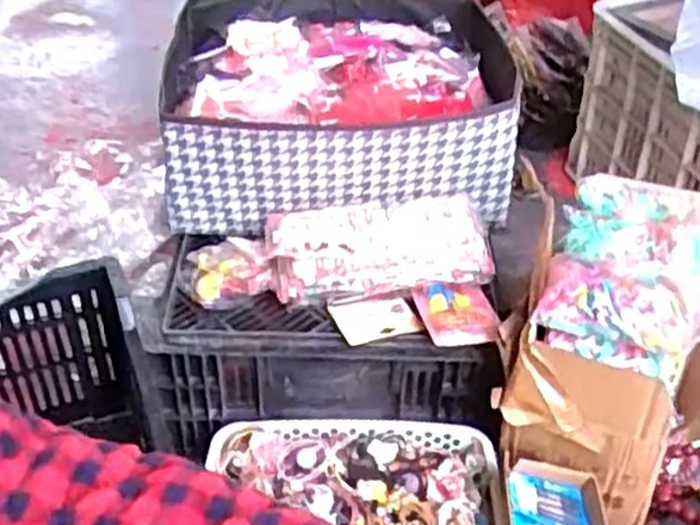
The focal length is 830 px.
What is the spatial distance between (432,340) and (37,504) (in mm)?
599

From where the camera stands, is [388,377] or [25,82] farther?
[25,82]

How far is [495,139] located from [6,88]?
1.278 m

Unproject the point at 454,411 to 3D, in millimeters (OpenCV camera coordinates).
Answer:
(118, 167, 946)

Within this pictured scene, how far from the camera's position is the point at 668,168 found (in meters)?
1.225

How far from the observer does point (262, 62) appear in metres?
0.992

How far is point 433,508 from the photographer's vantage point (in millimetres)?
820

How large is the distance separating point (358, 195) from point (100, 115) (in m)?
0.897

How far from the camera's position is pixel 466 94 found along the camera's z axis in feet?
3.115

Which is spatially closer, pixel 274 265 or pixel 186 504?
pixel 186 504

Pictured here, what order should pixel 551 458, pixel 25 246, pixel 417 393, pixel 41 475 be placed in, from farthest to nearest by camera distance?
1. pixel 25 246
2. pixel 417 393
3. pixel 551 458
4. pixel 41 475

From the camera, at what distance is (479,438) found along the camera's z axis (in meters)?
0.902

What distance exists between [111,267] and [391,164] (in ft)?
1.051

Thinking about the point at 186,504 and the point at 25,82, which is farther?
the point at 25,82

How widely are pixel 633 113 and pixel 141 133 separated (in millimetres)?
877

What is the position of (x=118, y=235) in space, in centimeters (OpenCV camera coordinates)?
(-32.8, -3.8, 117.8)

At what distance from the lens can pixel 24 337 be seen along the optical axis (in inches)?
36.30

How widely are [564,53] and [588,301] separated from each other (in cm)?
111.8

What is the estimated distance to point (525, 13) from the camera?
190.6cm

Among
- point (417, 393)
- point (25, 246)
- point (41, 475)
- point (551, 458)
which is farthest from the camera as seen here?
point (25, 246)

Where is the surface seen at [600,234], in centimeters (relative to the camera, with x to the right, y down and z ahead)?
(25.8, -2.9, 86.2)

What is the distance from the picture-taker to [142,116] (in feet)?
5.111

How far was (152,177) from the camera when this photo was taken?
4.435 ft
